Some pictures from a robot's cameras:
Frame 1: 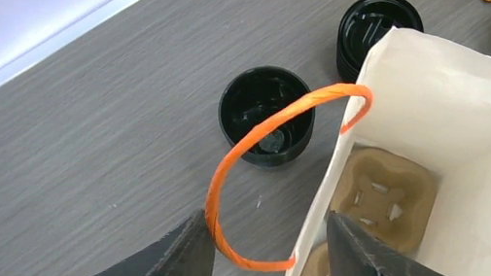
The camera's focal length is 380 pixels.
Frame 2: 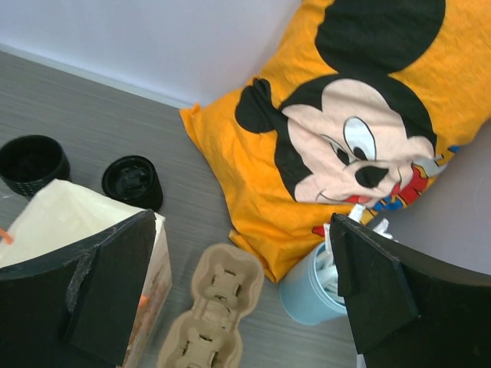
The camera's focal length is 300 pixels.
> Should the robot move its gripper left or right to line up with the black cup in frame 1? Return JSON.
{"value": "right"}
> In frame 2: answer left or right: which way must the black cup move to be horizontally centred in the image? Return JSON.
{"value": "right"}
